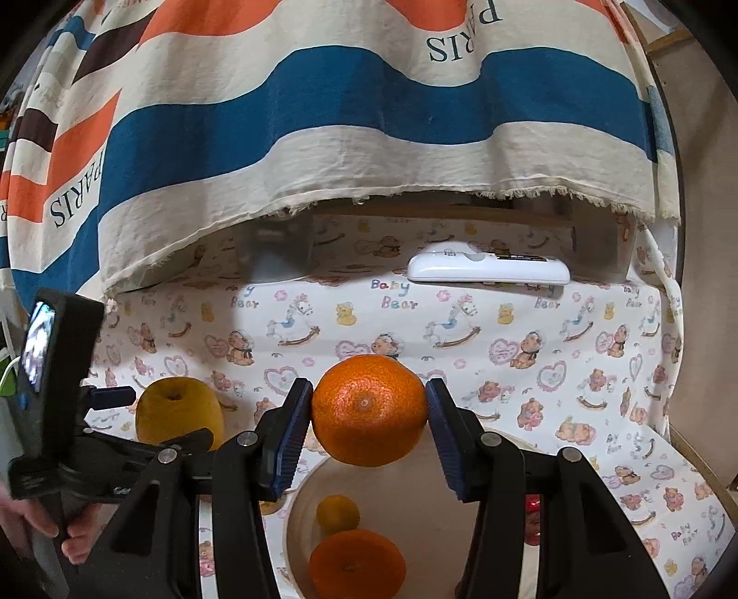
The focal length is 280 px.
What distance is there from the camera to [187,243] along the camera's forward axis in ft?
0.537

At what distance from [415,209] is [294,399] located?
303 millimetres

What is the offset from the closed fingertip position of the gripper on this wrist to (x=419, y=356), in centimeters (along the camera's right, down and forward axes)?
(4.1, 0.2, 10.4)

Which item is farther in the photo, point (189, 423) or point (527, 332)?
point (527, 332)

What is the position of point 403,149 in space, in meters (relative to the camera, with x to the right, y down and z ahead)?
(0.027, -0.128, 0.197)

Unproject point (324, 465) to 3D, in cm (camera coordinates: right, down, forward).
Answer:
(-3.3, 11.4, 18.5)

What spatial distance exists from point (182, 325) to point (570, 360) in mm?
392

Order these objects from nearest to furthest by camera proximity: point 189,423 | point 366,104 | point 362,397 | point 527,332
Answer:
point 362,397 < point 366,104 < point 189,423 < point 527,332

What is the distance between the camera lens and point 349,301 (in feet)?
0.736

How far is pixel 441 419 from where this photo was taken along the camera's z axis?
0.091 metres

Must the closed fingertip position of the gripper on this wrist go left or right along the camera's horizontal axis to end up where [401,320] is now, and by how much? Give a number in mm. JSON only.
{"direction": "right", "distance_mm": 25}

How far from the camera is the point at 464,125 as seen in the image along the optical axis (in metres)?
0.214

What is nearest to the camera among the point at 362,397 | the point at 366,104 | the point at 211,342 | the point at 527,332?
the point at 362,397

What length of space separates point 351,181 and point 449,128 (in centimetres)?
14.2

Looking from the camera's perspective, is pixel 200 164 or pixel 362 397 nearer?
pixel 362 397

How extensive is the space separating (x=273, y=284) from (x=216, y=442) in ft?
0.484

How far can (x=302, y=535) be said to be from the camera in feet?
0.430

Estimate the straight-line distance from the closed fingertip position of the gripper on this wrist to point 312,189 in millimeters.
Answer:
114

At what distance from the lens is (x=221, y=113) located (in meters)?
0.158

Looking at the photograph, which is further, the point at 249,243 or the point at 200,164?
the point at 249,243

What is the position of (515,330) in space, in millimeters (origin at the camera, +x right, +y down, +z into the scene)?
(127, 17, 221)

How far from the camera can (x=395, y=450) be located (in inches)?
3.97

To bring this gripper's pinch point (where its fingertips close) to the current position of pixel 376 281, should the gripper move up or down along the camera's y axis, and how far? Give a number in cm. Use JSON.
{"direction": "up", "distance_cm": 6.0}

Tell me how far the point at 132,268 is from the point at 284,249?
0.443ft

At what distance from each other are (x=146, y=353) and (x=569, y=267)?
505mm

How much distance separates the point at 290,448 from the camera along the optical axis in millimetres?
78

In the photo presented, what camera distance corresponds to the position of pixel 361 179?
0.160 m
